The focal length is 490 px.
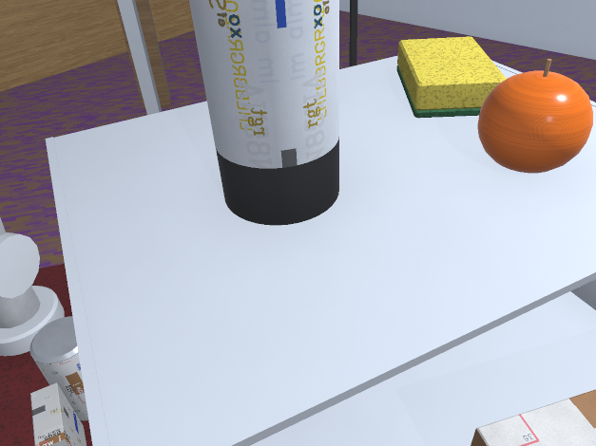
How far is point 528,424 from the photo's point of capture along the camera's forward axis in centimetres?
27.7

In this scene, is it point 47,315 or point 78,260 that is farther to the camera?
point 47,315

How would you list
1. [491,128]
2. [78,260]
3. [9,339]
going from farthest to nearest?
[9,339] → [491,128] → [78,260]

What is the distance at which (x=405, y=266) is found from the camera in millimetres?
261

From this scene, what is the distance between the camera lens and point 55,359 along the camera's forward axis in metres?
0.525

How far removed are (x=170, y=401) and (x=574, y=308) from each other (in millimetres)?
403

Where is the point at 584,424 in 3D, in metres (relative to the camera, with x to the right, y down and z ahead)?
(0.161, 0.113, 0.275)

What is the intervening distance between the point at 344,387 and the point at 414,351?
1.44 inches

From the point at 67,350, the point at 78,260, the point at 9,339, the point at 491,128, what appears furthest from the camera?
the point at 9,339

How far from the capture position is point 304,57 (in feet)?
0.781

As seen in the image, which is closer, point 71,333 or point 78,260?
point 78,260

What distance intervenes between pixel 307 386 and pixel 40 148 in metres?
2.777

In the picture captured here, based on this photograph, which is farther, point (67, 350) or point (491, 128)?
point (67, 350)

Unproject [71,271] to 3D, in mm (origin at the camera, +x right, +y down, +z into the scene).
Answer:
(-125, 27, 271)

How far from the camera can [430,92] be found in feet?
1.253

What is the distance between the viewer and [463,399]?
1.287 ft

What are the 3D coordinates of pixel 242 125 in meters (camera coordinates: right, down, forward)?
(-0.029, -0.051, 0.258)

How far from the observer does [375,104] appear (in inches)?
16.54

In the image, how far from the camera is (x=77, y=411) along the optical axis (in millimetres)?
581

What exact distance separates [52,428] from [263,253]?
36.8 centimetres

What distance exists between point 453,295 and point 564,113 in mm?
131

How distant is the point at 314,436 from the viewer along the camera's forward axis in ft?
1.229

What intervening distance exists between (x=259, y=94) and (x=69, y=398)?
48.2 centimetres
